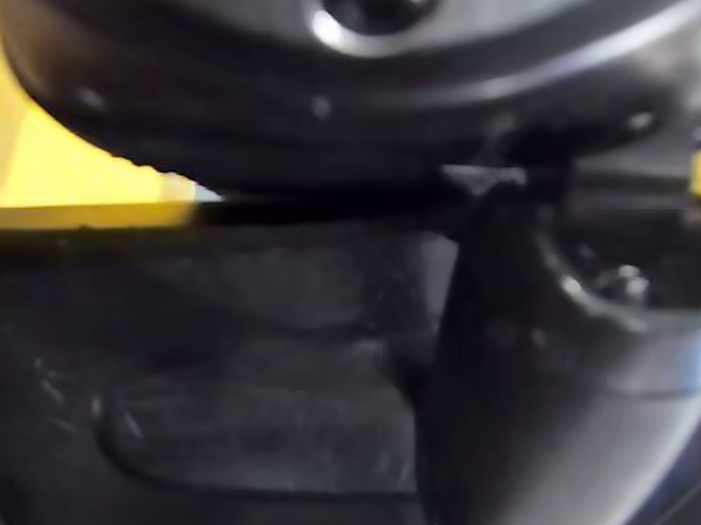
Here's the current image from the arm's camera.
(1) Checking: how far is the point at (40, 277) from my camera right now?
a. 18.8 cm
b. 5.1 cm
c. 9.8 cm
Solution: c
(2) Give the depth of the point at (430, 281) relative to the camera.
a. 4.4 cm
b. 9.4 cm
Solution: b
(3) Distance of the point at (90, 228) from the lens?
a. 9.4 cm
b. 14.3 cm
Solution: a
